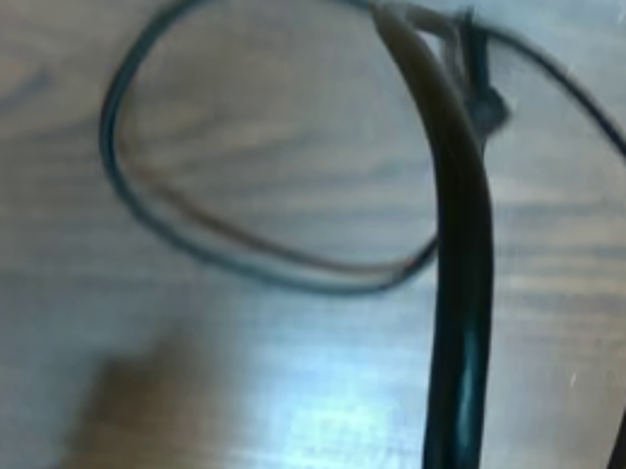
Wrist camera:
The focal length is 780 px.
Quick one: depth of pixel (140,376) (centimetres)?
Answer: 33.7 cm
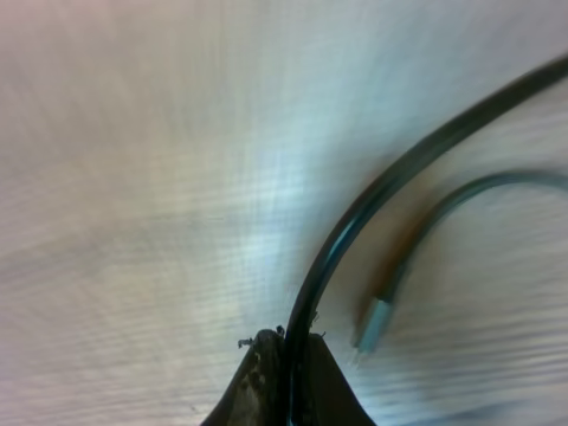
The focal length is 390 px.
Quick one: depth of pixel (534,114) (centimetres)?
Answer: 13.1 cm
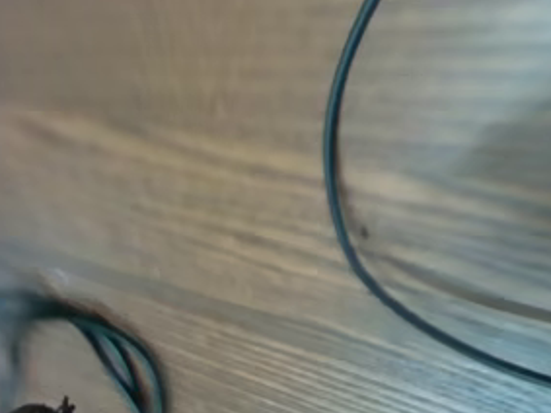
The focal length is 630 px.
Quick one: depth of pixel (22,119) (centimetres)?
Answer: 32.9 cm
